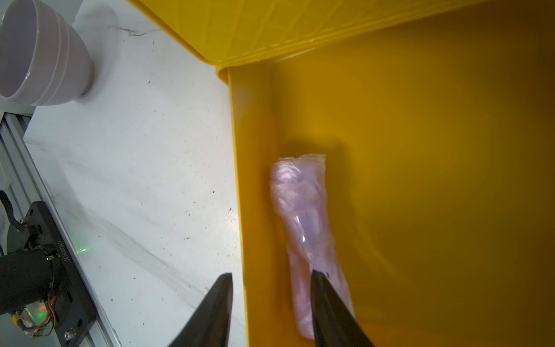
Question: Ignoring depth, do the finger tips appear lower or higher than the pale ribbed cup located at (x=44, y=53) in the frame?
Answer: lower

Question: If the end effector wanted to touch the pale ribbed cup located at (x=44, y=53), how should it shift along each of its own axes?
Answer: left 25.2 centimetres; up 10.3 centimetres; forward 18.2 centimetres

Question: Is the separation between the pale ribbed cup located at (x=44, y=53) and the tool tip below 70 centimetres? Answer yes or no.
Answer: yes

